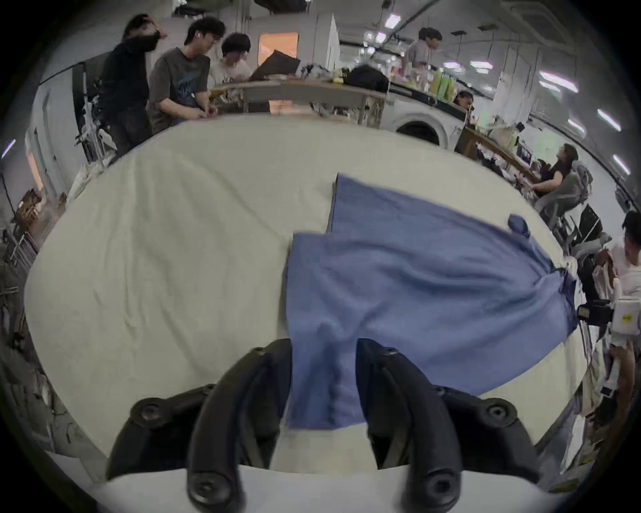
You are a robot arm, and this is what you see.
What's the depth to the spot at pixel (280, 164)? Report lengths in m. Round it. Number only.
Answer: 0.33
What's the depth to the spot at pixel (396, 196)? Report lengths in m. Round it. Number only.
Answer: 0.29
What's the camera depth reading for the spot at pixel (281, 313)? Report lengths in m. Round it. Number only.
Answer: 0.17
Do you think the spot at pixel (162, 212) or the spot at pixel (462, 131) is closer to the camera?
Answer: spot at pixel (162, 212)
Any idea how far the spot at pixel (462, 131) is from the spot at pixel (162, 212)? Report lengths in m. Round it. Number only.
Answer: 1.61
How far is the spot at pixel (190, 213) from me, looking through this camera? Report lengths in m. Round it. Number only.
Answer: 0.23
I'd like the distance from the camera to the spot at pixel (300, 222). Report lengths in m. Round it. Number only.
Answer: 0.24
